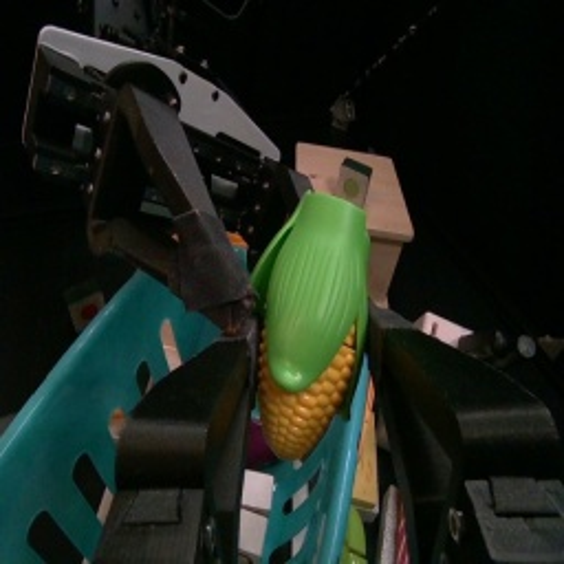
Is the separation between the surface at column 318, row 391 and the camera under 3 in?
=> No.
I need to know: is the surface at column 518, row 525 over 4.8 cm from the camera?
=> Yes.
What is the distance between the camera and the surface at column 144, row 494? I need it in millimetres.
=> Looks like 71 mm.
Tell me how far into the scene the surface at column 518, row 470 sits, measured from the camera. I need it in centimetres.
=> About 7.1 cm.
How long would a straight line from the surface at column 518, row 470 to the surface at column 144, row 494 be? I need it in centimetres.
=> Best guess: 7.7 cm.
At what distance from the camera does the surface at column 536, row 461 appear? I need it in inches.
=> 2.8 in.
